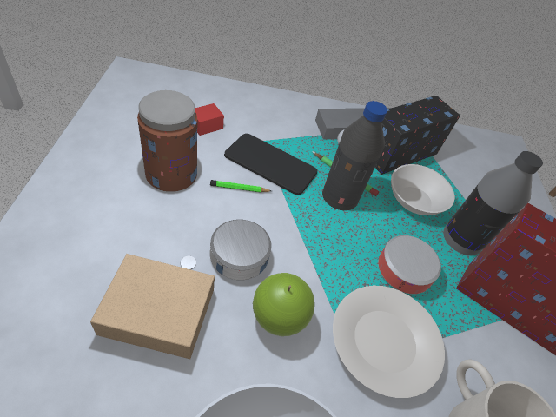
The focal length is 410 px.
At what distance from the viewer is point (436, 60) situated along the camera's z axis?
2.490 meters

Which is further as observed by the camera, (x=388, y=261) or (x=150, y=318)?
(x=388, y=261)

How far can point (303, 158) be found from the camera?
0.746 metres

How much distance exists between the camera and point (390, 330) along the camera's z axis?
0.550m

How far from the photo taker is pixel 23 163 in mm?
1504

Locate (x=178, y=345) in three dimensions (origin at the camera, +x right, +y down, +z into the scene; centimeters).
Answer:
(-11.2, 15.5, 46.3)

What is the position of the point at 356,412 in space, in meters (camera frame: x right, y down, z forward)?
(0.092, 0.239, 0.482)

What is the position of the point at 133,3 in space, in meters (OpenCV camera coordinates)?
(-0.837, -1.189, 2.372)

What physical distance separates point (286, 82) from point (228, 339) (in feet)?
5.825

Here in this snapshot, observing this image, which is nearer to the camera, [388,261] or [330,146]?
[388,261]

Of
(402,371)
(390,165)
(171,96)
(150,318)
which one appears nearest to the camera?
(150,318)

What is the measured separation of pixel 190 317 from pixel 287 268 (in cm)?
16.6

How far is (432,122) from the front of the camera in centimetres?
70.9

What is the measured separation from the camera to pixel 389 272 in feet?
1.921

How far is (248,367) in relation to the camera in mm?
495

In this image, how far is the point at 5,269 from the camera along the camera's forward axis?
52.7 cm

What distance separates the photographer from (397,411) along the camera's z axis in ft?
1.606

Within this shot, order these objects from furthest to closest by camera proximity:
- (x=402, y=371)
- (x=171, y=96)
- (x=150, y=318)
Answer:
1. (x=171, y=96)
2. (x=402, y=371)
3. (x=150, y=318)

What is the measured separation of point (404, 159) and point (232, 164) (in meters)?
0.314

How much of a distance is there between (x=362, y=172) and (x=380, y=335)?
0.233m

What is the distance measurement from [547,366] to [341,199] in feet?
1.194

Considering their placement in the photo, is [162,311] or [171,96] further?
[171,96]

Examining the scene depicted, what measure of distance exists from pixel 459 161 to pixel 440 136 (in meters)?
0.086
